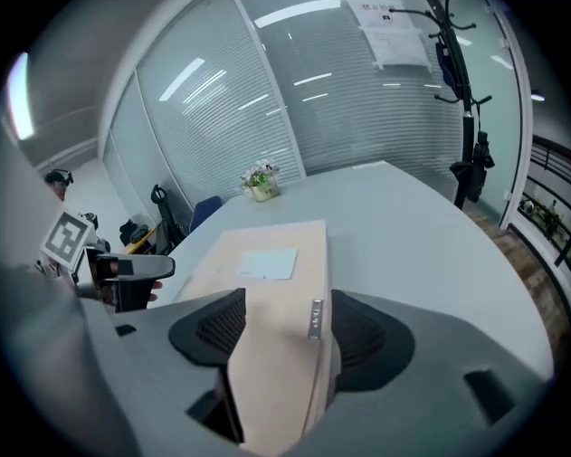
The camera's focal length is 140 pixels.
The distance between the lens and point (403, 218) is 0.235 metres.
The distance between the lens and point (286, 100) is 0.530 metres.
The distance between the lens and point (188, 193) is 1.048 metres.
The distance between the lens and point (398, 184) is 0.348 metres.
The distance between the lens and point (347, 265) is 0.207 metres.
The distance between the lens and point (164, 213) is 1.047 metres.
